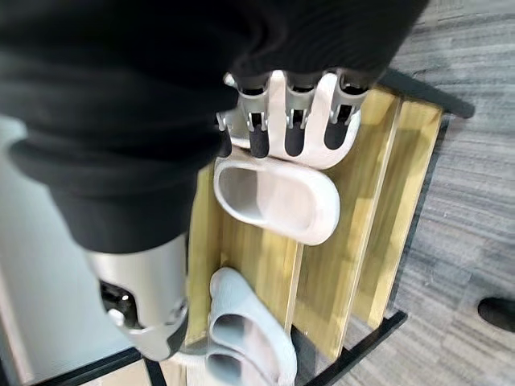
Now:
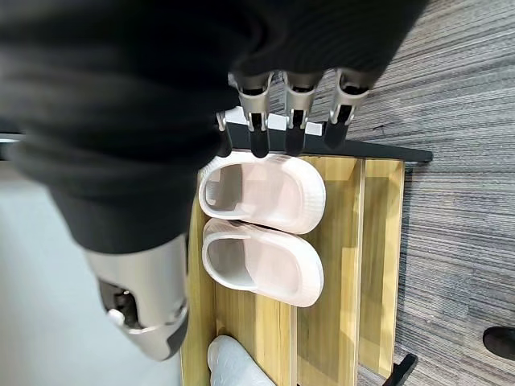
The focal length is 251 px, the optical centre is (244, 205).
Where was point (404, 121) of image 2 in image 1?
[451, 67]
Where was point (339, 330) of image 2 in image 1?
[338, 277]
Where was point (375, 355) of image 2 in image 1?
[367, 306]
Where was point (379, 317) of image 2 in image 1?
[378, 273]
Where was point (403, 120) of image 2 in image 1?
[450, 65]
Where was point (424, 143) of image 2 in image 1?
[468, 95]
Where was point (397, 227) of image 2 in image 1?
[417, 187]
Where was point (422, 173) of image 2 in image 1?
[457, 130]
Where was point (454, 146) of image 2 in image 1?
[501, 102]
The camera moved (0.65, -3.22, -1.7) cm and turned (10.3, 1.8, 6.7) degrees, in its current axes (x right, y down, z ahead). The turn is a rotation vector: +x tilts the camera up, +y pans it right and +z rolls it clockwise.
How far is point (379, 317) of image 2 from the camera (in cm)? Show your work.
In image 1: (378, 273)
Lens distortion: small
With the camera's turn undone = (378, 273) rotated by (-10.3, -1.8, -6.7) degrees = (386, 306)
Parallax in y = 306 − 317 = -11 px
Pixels from centre = 306 − 205 = 101 px
Depth = (focal length × move down − pixels from centre × move ahead) ÷ parallax = (251 × (-3.22) − 101 × (-1.7)) ÷ (-11) = (-808.22 − (-171.7)) ÷ (-11) = -636.52 ÷ (-11) = 57.9 cm
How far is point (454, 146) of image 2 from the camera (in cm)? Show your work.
In image 1: (501, 102)
Lens distortion: small
With the camera's turn undone = (501, 102) rotated by (-10.3, -1.8, -6.7) degrees = (460, 128)
Parallax in y = 128 − 146 = -18 px
Pixels from centre = 128 − 205 = -77 px
Depth = (focal length × move down − pixels from centre × move ahead) ÷ parallax = (251 × (-3.22) − (-77) × (-1.7)) ÷ (-18) = (-808.22 − 130.9) ÷ (-18) = -939.12 ÷ (-18) = 52.2 cm
